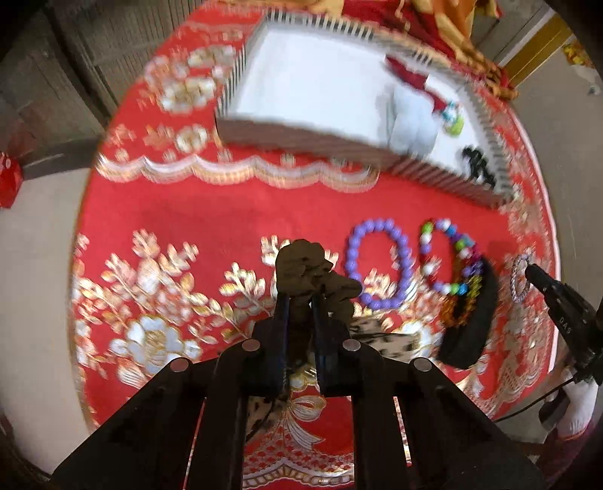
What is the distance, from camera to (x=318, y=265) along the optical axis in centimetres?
13.4

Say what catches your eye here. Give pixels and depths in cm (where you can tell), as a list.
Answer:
- brown scrunchie (309,270): 13.1 cm
- purple bead bracelet (377,264)
- red embroidered tablecloth (188,203): 16.3 cm

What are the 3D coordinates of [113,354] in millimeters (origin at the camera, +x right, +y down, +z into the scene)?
(-150, 88, 128)

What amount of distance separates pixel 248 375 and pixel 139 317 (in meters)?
0.128

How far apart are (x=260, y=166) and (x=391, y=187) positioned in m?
0.116

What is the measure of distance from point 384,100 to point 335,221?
0.548 ft

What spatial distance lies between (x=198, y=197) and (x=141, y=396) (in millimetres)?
147

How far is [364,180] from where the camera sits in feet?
0.623

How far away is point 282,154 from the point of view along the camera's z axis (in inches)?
7.19

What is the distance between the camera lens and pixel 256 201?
0.564ft

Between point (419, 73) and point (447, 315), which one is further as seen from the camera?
point (419, 73)

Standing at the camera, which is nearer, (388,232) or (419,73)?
(388,232)

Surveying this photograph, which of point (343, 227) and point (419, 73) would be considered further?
point (419, 73)

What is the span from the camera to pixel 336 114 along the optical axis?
0.648 ft

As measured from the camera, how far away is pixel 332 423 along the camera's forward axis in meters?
0.148

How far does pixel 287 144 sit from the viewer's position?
0.563 feet

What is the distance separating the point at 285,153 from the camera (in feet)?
0.601

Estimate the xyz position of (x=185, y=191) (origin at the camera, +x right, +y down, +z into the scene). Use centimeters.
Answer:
(-8.9, -4.4, 16.4)
